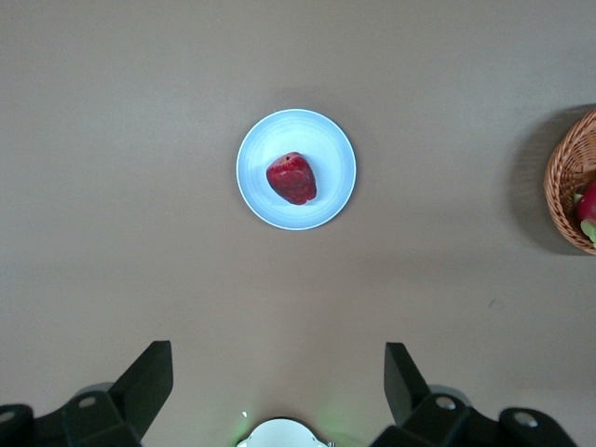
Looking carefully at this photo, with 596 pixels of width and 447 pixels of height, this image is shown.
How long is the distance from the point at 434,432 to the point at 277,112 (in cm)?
55.2

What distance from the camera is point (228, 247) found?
65.4 centimetres

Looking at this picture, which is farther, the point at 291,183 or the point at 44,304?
the point at 44,304

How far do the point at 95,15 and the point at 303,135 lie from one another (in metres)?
0.40

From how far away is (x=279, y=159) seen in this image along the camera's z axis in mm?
567

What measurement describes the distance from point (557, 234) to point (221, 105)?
0.62 meters

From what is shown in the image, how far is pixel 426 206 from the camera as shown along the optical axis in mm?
621

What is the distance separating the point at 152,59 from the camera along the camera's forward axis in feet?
1.97

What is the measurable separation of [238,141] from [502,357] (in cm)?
61.9

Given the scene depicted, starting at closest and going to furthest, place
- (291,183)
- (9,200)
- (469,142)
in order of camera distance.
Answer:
(291,183) → (469,142) → (9,200)

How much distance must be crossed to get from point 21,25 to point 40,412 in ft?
2.42

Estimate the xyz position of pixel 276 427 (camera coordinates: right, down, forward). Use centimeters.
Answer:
(-4.8, 39.0, 69.7)

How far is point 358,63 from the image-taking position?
0.58 m

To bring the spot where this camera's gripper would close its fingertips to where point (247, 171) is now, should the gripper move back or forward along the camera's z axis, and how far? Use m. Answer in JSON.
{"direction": "forward", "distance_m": 0.447}

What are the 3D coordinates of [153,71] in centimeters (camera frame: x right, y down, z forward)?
(-24.9, -26.4, 60.4)

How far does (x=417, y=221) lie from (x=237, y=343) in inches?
15.92

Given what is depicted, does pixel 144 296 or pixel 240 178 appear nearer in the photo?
pixel 240 178

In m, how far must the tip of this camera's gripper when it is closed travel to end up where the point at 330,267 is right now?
0.49

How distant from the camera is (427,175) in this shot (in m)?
0.61

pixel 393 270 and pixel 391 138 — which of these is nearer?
pixel 391 138

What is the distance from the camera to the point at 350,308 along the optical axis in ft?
2.17

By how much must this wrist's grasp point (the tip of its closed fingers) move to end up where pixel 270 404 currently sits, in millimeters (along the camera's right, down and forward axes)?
(-50, 288, 545)

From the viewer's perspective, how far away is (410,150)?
23.81 inches

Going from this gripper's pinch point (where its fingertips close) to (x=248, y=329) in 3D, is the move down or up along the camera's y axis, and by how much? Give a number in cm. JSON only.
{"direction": "down", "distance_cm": 13.0}

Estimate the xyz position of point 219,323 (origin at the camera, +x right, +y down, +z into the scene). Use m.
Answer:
(-0.155, 0.182, 0.683)

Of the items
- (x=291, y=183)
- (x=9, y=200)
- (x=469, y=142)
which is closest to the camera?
(x=291, y=183)

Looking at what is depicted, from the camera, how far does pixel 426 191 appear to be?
616 millimetres
